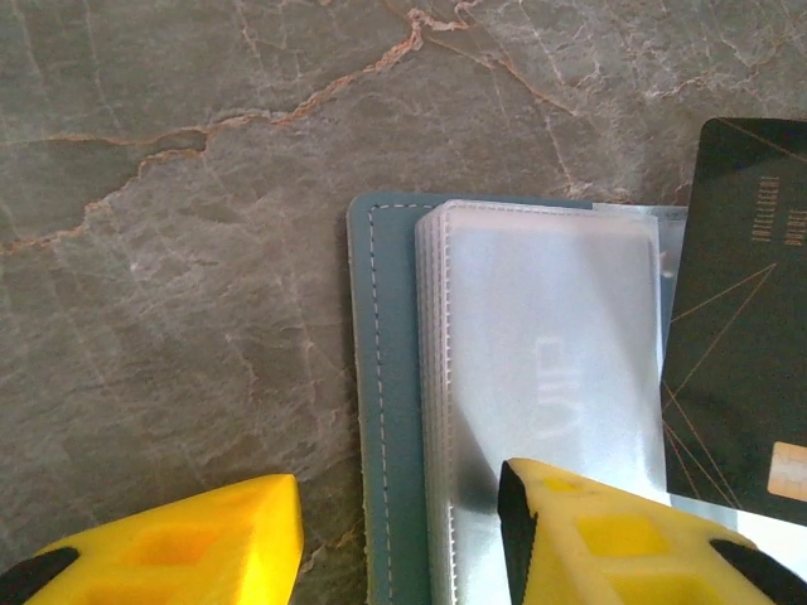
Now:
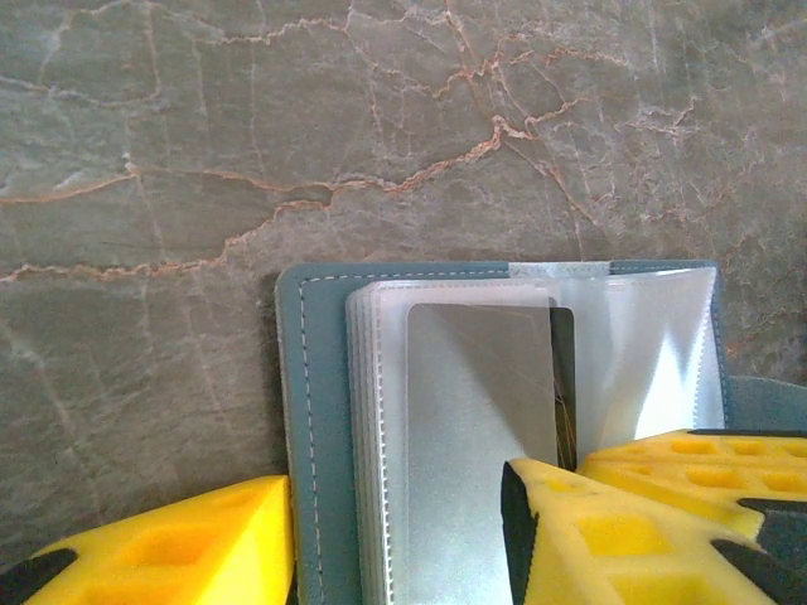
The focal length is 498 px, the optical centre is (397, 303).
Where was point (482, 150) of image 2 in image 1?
[398, 54]
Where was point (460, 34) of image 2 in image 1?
out of view
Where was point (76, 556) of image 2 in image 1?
on the gripper
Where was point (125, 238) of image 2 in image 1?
out of view
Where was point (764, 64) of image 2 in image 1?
out of view
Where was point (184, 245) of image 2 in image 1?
[39, 218]
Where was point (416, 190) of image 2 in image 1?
[314, 115]
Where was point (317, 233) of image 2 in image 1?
[193, 183]
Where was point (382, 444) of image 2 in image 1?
moved
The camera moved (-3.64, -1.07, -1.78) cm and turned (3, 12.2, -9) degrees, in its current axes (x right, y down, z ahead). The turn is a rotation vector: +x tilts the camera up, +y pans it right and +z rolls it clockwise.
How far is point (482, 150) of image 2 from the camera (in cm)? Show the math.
In image 1: (398, 54)
Lens distortion: small
Without the rotation = (398, 54) rotated by (-3, -12.2, 9) degrees = (329, 77)
Parallax in x = 329 - 482 = -153 px
Pixels from centre = 329 - 397 = -68 px
Depth = (focal length · move right - pixels from centre · move ahead) / parallax = (498 · (-3.64) - (-68) · (-1.78)) / (-153) = (-1812.72 - 121.04) / (-153) = -1933.76 / (-153) = 12.6 cm
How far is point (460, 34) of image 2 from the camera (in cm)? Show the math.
In image 1: out of view, so can't triangulate
Depth ≈ 12.5 cm
